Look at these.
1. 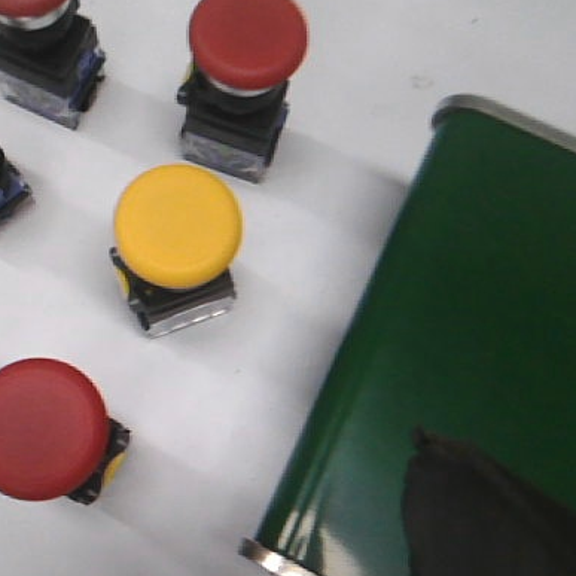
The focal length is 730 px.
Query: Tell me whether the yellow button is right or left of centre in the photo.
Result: left
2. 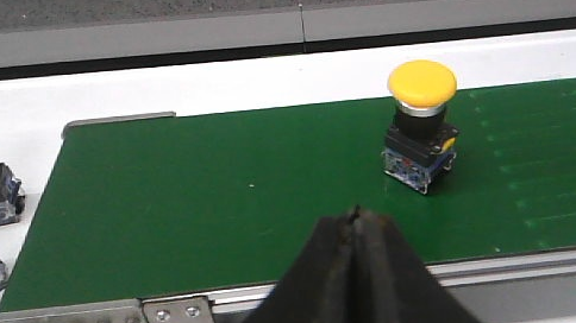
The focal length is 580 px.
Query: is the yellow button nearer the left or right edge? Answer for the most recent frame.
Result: right
